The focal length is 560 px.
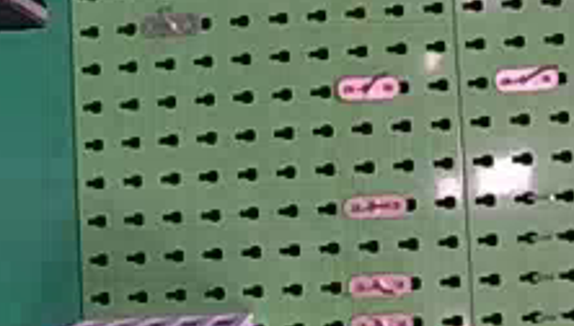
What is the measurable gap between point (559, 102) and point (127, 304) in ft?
1.984

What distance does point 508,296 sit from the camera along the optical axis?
681 mm

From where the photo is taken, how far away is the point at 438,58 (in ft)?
2.344

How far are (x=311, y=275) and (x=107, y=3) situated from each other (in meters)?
0.441

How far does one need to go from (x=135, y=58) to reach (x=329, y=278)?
378 mm

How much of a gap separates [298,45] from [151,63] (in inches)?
7.56

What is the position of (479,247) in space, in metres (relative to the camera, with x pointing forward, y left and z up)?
(0.687, -0.241, -0.106)

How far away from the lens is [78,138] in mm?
731

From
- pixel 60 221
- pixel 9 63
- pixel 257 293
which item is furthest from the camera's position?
pixel 257 293

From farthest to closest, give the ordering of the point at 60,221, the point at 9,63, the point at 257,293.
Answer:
1. the point at 257,293
2. the point at 60,221
3. the point at 9,63

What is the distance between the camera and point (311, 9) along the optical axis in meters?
0.730

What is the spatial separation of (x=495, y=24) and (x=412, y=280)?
1.128 ft

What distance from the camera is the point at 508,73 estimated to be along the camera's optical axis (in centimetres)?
70.7

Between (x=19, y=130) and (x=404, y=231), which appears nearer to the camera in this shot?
(x=19, y=130)

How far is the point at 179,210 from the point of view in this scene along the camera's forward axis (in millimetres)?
715

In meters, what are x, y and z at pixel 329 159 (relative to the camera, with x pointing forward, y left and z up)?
(0.710, -0.054, 0.004)

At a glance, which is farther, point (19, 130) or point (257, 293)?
point (257, 293)

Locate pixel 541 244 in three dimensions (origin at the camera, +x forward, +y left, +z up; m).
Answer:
(0.684, -0.319, -0.102)

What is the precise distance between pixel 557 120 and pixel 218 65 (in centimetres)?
44.6

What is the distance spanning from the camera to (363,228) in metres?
0.700

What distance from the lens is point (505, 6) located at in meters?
0.743

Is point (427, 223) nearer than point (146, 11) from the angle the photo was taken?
Yes

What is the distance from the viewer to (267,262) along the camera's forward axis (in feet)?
2.305
